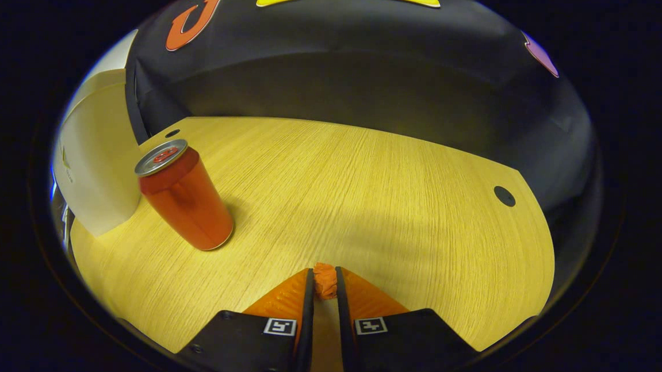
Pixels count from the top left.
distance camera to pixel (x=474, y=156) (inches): 12.3
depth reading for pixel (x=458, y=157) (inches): 12.0
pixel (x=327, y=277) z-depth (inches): 4.9
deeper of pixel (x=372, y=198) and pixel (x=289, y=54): pixel (x=289, y=54)
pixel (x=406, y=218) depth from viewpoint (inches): 7.7
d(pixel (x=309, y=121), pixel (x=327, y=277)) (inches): 14.6
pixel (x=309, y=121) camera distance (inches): 15.6
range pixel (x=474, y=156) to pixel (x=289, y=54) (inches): 17.7
